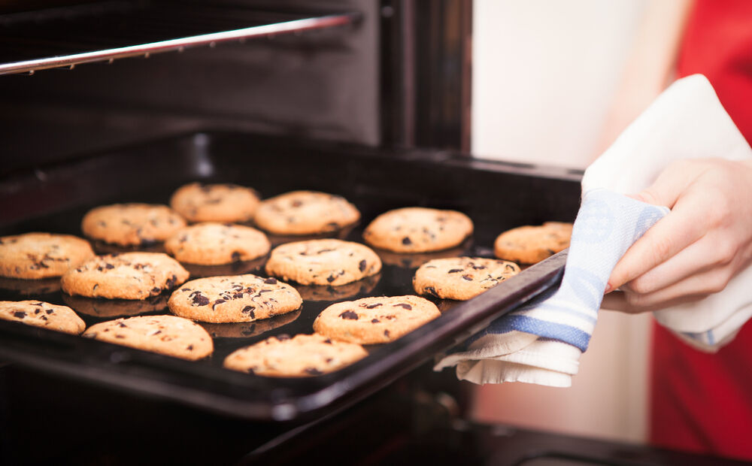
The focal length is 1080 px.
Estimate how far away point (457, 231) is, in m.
0.75
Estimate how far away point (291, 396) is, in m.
0.46
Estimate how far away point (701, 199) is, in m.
0.60
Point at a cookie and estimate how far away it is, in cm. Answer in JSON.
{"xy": [295, 356], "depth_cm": 54.4}
